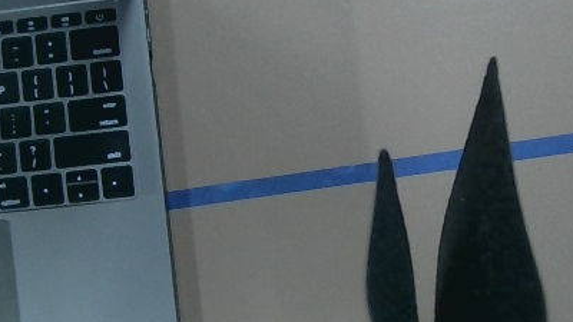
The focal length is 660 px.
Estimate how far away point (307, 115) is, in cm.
35.0
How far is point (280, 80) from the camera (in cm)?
35.0
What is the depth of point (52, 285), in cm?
35.1
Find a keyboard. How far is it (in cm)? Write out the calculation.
Position in the image: (20, 90)
Edge pixels: (7, 15), (26, 207)
Size in pixels = √((26 − 7)² + (207 − 15)²) = 193 px
True size ≈ 10.3 cm
Depth = focal length × true size / size in pixels = 660 × 10.3 / 193 = 35.2 cm
